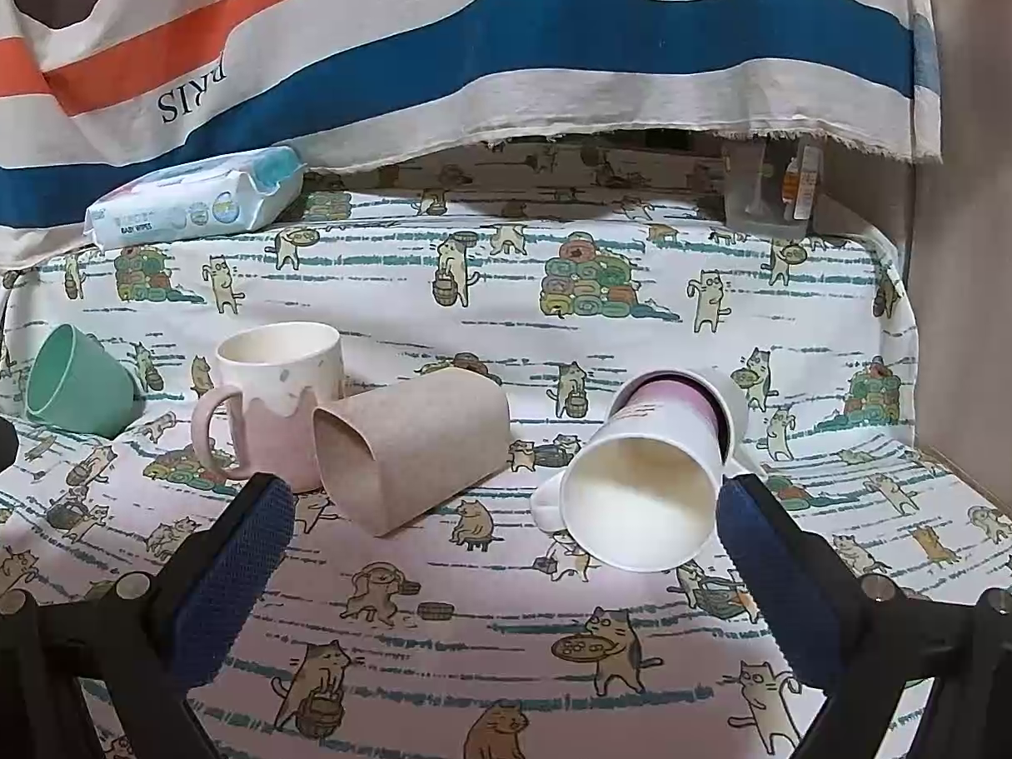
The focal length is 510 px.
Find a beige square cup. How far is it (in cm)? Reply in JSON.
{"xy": [397, 449], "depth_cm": 25.0}
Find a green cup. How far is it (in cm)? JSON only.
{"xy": [78, 389], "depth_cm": 32.0}
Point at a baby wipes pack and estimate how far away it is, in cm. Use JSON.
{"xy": [231, 193], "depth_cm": 35.7}
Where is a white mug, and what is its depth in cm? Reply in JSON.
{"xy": [277, 370], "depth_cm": 26.3}
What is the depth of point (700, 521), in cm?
23.0
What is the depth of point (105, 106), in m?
0.377
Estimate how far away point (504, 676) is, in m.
0.173
